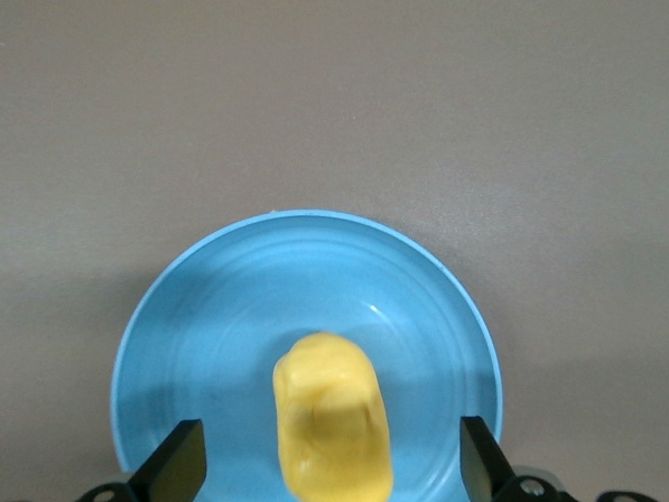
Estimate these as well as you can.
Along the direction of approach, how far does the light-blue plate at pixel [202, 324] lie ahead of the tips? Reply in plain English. Ignoring sideways offset, the light-blue plate at pixel [202, 324] is ahead of the fingertips along the gripper's pointing direction by 7 centimeters.
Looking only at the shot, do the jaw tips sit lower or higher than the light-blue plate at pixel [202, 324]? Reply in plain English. In the shot, the jaw tips appear lower than the light-blue plate at pixel [202, 324].
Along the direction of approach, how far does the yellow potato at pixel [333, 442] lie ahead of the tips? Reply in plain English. Ignoring sideways offset, the yellow potato at pixel [333, 442] is ahead of the fingertips along the gripper's pointing direction by 2 centimeters.
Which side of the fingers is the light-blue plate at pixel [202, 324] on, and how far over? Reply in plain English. Lining my fingers up with the light-blue plate at pixel [202, 324] takes a sideways move of 7 centimeters left.
